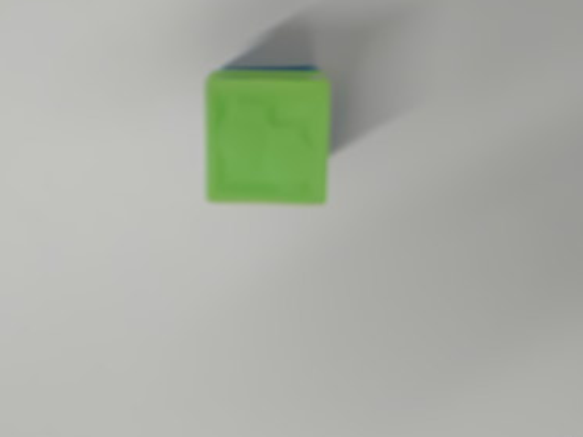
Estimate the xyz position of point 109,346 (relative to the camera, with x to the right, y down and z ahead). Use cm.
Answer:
(-11.2, 7.9, 48.4)

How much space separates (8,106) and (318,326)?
0.723 ft

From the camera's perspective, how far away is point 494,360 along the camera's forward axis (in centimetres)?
49.2

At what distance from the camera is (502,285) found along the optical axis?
1.571ft

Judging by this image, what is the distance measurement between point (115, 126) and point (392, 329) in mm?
203

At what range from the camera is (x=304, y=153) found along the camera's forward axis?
0.350 meters

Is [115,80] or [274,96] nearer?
[274,96]

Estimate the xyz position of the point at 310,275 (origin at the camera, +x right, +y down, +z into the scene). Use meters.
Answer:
(0.011, 0.034, 0.475)

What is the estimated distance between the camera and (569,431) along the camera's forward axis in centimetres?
50.7

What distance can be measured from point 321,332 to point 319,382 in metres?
0.034

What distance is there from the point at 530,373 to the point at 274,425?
0.532 feet

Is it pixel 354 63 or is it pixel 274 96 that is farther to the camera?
pixel 354 63

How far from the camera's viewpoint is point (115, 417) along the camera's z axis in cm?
49.7

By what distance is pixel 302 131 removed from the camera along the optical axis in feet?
1.140

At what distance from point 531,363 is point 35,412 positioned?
311mm

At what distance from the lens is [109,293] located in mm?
475

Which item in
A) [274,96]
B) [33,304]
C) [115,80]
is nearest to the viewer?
[274,96]

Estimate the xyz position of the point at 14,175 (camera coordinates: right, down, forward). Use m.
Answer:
(-0.159, -0.025, 0.454)

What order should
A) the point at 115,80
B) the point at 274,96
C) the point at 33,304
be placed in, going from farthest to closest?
the point at 33,304, the point at 115,80, the point at 274,96

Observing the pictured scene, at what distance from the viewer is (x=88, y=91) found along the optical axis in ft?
1.453

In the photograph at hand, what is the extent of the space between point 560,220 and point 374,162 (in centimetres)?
11.4

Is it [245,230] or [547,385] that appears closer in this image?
[245,230]

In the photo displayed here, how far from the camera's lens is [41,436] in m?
0.499
